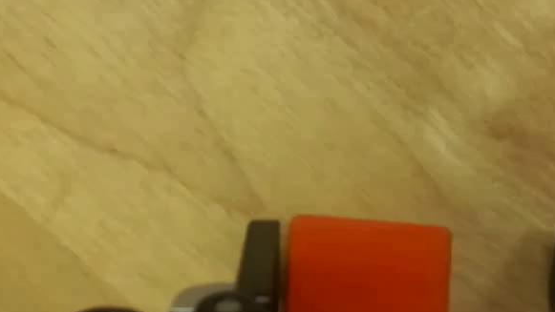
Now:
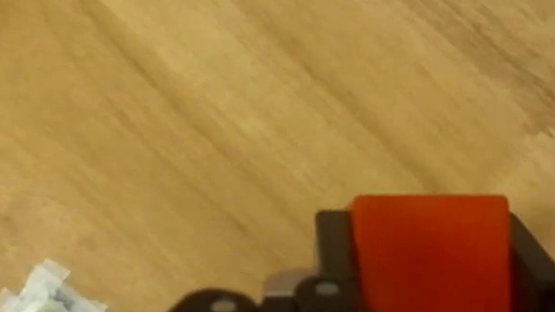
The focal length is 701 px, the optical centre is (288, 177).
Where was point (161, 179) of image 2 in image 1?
out of view
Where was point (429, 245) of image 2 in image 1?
moved
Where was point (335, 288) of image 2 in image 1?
on the gripper
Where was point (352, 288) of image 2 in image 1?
on the gripper
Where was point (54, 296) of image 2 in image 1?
out of view
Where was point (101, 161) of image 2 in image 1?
out of view
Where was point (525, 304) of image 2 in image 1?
on the gripper
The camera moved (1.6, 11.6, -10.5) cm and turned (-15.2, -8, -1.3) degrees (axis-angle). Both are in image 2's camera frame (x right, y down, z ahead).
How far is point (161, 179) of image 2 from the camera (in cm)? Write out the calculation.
Same point in image 1: out of view, so can't triangulate
Depth ≈ 29.9 cm
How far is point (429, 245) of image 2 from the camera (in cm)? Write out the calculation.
Same point in image 1: it moved, so can't triangulate
Depth ≈ 14.7 cm
